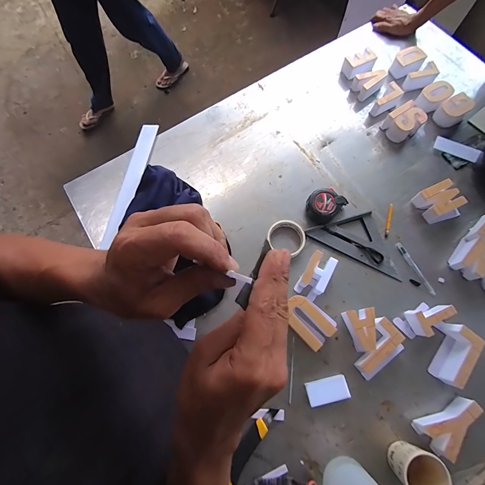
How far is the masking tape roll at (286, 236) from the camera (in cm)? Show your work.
Edge pixels: (268, 229), (304, 245)
Actual span ≈ 9.5 cm
Span in the image = sqrt((304 - 268)^2 + (245 - 229)^2) = 39 px
Focal length ≈ 280 px
Depth = focal length * actual span / span in the image = 280 * 9.5 / 39 = 68.2 cm
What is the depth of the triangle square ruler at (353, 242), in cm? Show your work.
Edge pixels: (305, 232), (401, 278)
Actual span ≈ 25.5 cm
Span in the image = sqrt((401 - 305)^2 + (278 - 232)^2) = 106 px
Depth = focal length * actual span / span in the image = 280 * 25.5 / 106 = 67.4 cm
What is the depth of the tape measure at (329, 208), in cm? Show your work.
Edge pixels: (309, 219), (336, 192)
Actual span ≈ 9.4 cm
Span in the image = sqrt((336 - 309)^2 + (219 - 192)^2) = 38 px
Depth = focal length * actual span / span in the image = 280 * 9.4 / 38 = 69.3 cm
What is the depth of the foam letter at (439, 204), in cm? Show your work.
Edge pixels: (422, 216), (458, 188)
Actual span ≈ 11.2 cm
Span in the image = sqrt((458 - 422)^2 + (216 - 188)^2) = 46 px
Depth = focal length * actual span / span in the image = 280 * 11.2 / 46 = 68.2 cm
